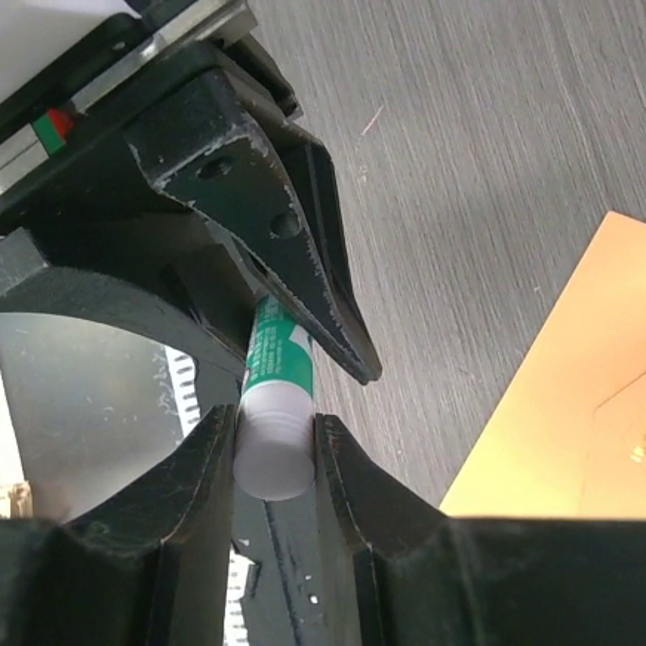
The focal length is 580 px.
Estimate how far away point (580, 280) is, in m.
0.355
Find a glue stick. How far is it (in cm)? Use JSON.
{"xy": [274, 470], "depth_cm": 13.3}
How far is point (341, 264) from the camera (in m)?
0.196
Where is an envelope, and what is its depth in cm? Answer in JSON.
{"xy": [640, 363], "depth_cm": 33.9}
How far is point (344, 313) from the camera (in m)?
0.179
